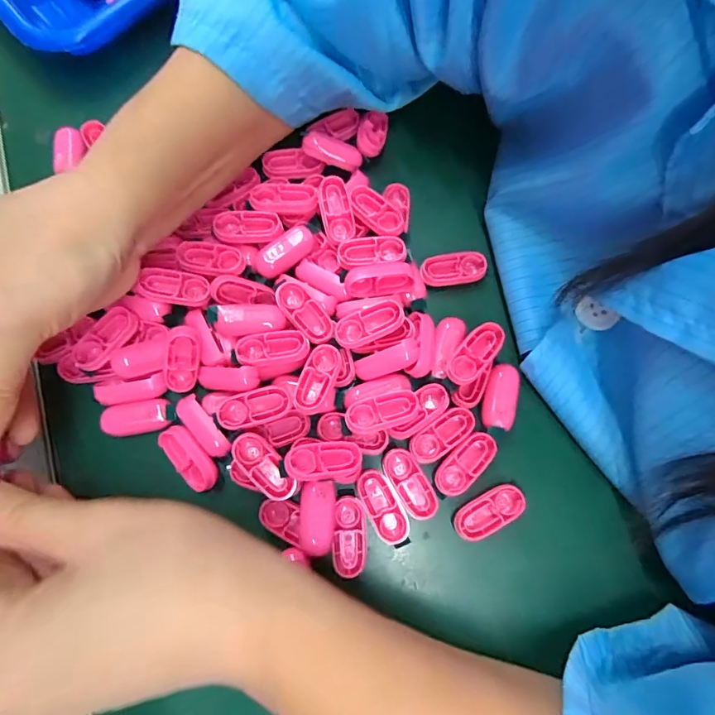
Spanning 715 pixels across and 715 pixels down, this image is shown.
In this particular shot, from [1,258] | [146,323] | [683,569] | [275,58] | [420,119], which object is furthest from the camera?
[420,119]

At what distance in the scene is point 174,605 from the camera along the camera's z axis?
0.14 meters

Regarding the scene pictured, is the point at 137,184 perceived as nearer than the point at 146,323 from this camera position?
Yes

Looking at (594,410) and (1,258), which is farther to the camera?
(594,410)

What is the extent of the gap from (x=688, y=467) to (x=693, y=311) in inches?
2.37

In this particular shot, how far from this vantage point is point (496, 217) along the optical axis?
0.24m

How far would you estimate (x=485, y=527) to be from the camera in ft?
0.69

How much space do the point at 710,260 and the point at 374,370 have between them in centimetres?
13.6

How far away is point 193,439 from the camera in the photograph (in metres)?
0.22

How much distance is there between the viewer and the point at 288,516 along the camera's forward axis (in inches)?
8.29

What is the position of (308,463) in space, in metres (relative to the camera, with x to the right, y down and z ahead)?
(-0.021, 0.046, 0.202)

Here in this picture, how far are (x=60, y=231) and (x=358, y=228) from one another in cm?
13.4

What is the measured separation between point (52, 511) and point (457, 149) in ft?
0.86

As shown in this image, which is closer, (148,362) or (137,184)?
(137,184)

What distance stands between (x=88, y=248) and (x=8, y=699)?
0.471ft

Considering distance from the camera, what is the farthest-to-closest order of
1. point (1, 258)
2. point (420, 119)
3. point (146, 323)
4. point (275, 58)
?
1. point (420, 119)
2. point (146, 323)
3. point (275, 58)
4. point (1, 258)

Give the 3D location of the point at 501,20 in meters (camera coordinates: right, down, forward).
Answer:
(0.058, -0.134, 0.185)

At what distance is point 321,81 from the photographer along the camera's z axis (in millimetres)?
223

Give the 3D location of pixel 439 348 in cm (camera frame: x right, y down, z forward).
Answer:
(4.0, -0.4, 22.8)

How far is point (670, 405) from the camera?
184mm

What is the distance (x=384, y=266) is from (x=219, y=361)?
93mm

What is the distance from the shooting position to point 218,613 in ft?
0.47

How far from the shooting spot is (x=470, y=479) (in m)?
0.21
